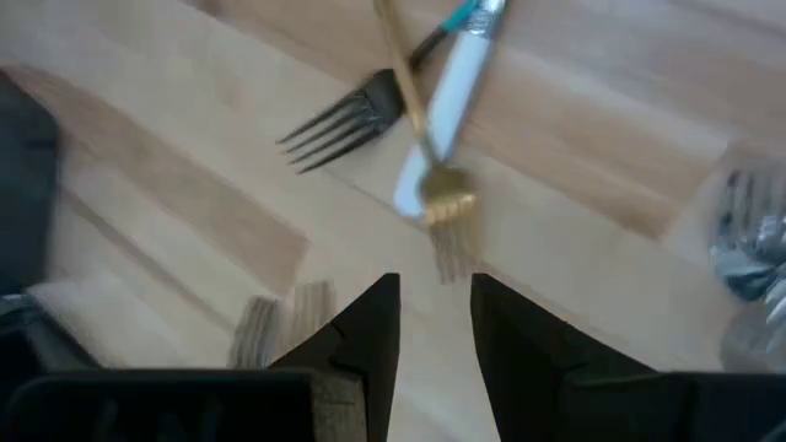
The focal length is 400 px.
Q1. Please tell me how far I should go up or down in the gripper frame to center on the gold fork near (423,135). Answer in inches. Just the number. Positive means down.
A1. -1.1

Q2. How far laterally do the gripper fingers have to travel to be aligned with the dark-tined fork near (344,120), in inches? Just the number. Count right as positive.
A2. -1.5

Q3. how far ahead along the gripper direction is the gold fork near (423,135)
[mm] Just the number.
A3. 87

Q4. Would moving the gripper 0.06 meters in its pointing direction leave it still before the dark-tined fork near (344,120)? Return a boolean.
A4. True

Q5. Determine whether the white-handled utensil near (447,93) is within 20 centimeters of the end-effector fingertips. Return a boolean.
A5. True

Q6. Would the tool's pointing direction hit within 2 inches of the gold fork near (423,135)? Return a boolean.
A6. True

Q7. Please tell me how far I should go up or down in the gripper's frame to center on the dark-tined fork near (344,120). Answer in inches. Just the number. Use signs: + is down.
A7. -1.3

